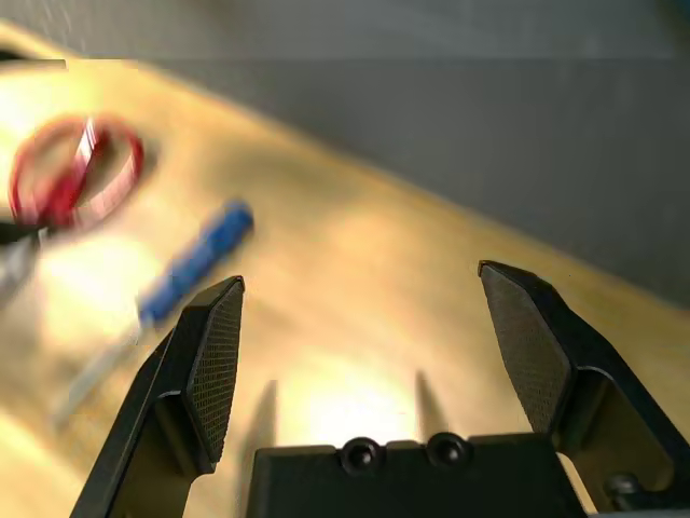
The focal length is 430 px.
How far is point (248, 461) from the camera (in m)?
0.22
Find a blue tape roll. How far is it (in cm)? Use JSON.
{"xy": [226, 232], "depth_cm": 27.2}
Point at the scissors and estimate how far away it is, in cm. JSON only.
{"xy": [51, 207], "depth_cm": 28.0}
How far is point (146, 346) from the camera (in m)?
0.24
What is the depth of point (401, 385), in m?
0.24
